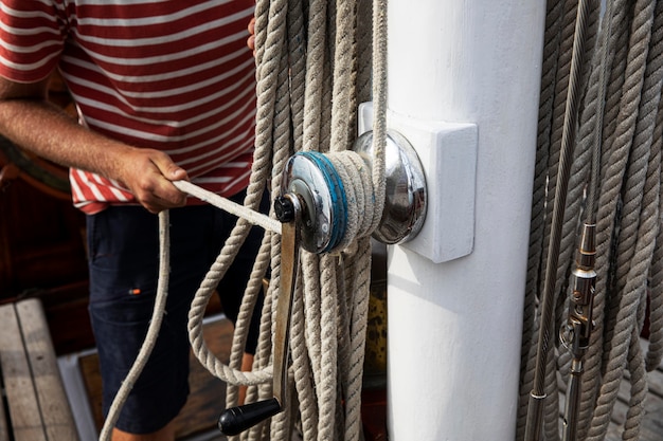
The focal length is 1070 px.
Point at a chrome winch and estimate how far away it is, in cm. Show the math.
Location: (324, 234)
Endpoints: (220, 430), (390, 130)
Apparent size = √((390 - 220)² + (430 - 130)²) = 345 px
Real size ≈ 39.1 cm
Depth = focal length × real size / apparent size = 1070 × 39.1 / 345 = 121.3 cm
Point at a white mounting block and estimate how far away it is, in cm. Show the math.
Location: (440, 181)
Endpoints: (423, 122), (461, 255)
Apparent size = √((461 - 423)² + (255 - 122)²) = 138 px
Real size ≈ 15.5 cm
Depth = focal length × real size / apparent size = 1070 × 15.5 / 138 = 120.2 cm
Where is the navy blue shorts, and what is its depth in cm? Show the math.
Location: (138, 292)
Endpoints: (125, 429), (178, 209)
Apparent size = √((178 - 125)² + (429 - 209)²) = 226 px
Real size ≈ 45.1 cm
Depth = focal length × real size / apparent size = 1070 × 45.1 / 226 = 213.5 cm
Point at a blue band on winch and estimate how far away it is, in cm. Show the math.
Location: (334, 195)
Endpoints: (318, 151), (342, 239)
Apparent size = √((342 - 318)² + (239 - 151)²) = 91 px
Real size ≈ 10.1 cm
Depth = focal length × real size / apparent size = 1070 × 10.1 / 91 = 118.8 cm
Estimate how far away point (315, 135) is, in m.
1.324
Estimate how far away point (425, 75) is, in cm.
119.6
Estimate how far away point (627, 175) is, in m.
1.274
